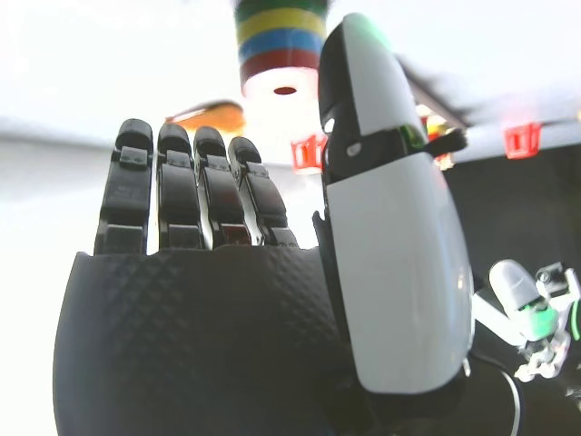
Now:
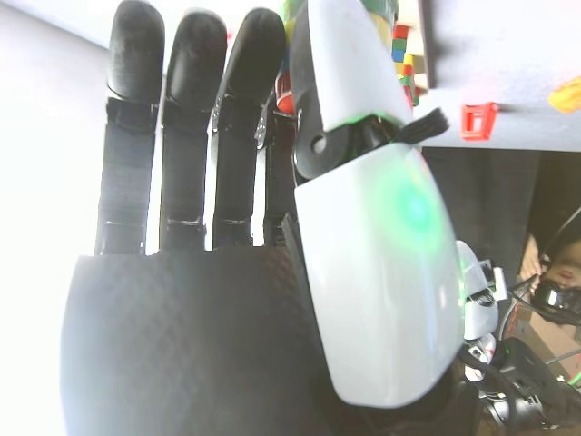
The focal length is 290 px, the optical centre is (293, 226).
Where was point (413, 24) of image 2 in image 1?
[429, 114]
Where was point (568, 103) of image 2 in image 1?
out of view
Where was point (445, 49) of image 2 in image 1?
[467, 110]
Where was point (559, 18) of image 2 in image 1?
[548, 79]
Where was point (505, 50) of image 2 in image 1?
[516, 100]
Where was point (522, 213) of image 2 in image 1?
out of view
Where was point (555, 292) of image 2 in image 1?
out of view
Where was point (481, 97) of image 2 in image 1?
[517, 122]
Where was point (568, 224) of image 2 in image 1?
out of view
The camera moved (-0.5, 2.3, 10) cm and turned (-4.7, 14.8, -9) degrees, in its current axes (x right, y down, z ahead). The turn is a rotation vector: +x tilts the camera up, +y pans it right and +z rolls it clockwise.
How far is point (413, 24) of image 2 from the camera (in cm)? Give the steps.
Match in image 1: (429, 114)
Lens distortion: too large to triangulate
Depth by eye: about 18.8 cm
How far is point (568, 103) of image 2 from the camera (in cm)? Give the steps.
Match in image 1: out of view, so can't triangulate
Depth by eye: about 26.8 cm
